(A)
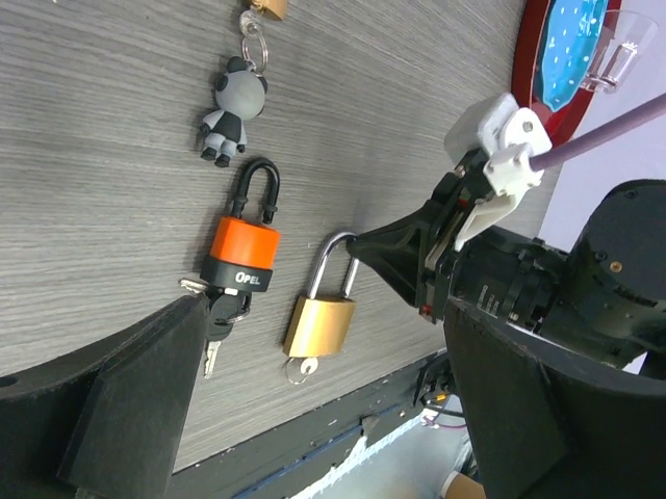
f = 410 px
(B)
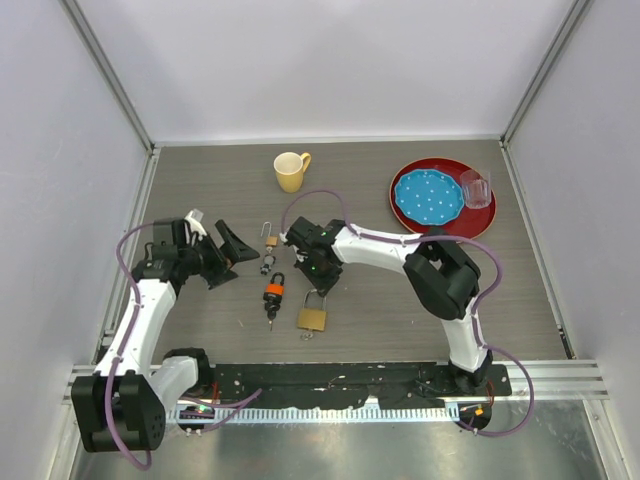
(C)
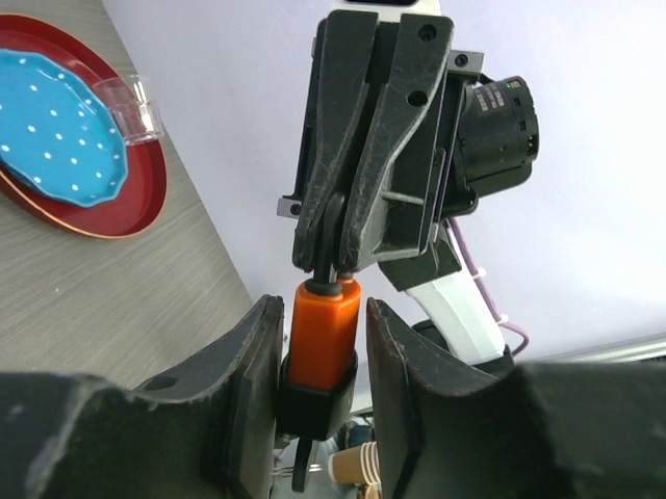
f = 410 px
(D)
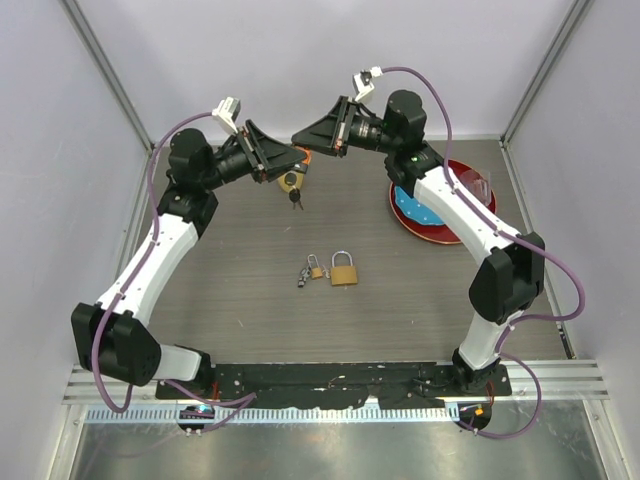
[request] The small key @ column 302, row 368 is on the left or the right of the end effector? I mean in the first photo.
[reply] left
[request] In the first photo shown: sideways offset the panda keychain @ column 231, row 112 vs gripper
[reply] left by 0.052m
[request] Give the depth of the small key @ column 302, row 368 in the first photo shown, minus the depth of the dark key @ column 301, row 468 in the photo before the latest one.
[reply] 0.230m
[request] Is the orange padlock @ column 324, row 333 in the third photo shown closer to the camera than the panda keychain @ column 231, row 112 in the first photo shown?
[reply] yes
